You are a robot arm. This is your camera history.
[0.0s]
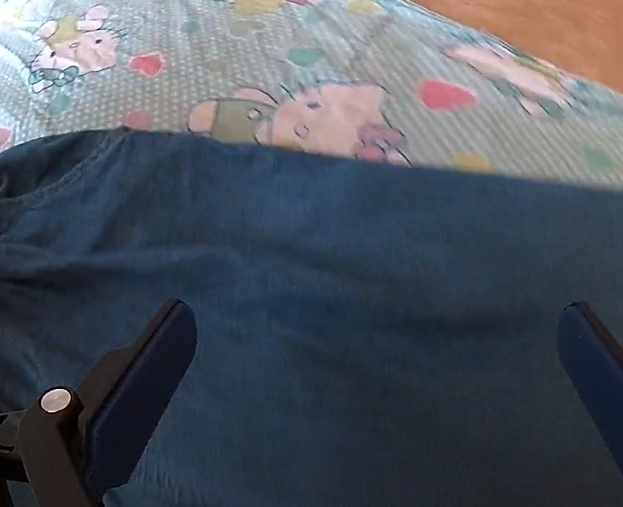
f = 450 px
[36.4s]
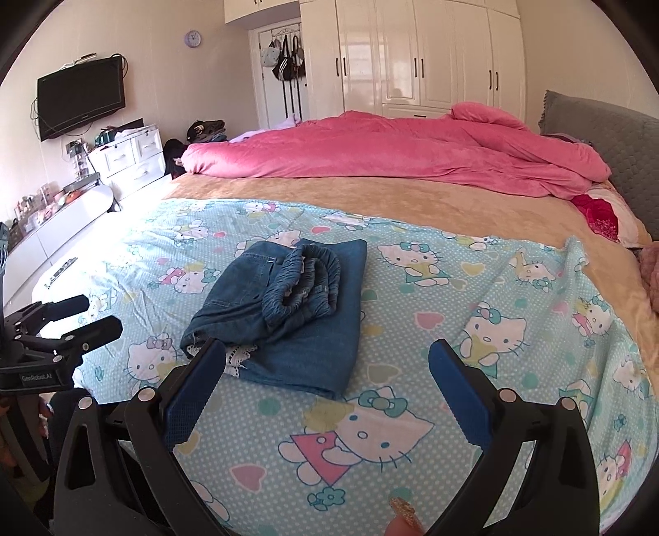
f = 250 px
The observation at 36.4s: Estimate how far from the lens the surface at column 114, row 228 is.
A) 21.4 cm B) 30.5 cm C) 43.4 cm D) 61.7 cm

D) 61.7 cm

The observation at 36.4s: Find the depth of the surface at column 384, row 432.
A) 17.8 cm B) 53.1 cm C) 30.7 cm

A) 17.8 cm

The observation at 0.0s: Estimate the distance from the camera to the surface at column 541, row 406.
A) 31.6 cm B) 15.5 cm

B) 15.5 cm

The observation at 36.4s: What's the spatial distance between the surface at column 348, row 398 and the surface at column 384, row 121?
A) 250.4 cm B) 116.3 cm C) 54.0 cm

B) 116.3 cm

